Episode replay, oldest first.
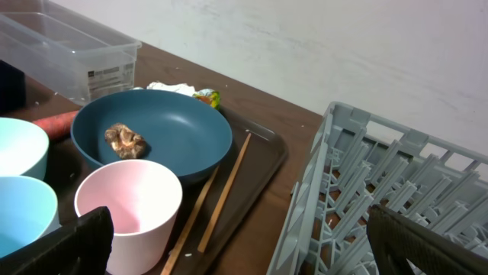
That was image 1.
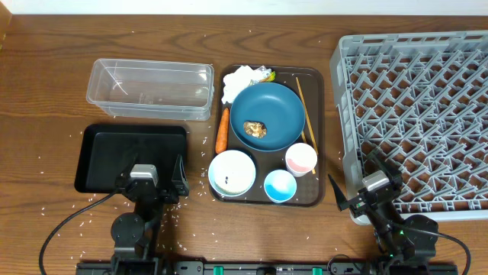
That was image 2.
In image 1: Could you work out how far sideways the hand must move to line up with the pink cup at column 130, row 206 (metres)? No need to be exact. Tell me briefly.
Estimate: 0.11 m left.

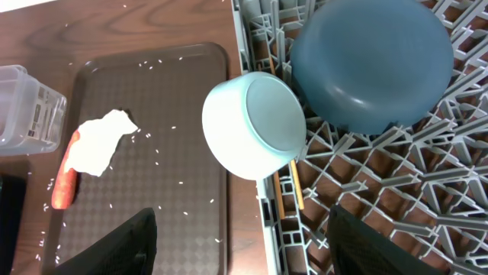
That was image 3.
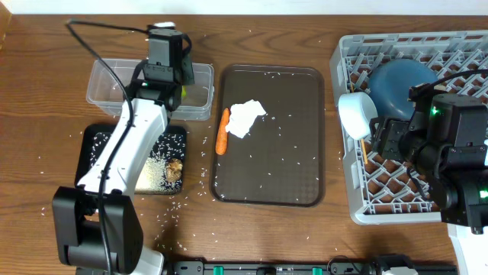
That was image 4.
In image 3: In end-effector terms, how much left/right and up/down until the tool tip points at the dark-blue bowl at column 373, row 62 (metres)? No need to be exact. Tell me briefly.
Move the gripper 0.15 m right and 0.03 m up.

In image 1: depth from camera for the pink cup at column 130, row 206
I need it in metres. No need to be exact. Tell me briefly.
Somewhere near 0.24 m.

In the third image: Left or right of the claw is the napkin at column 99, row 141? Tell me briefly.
Left, that's it.

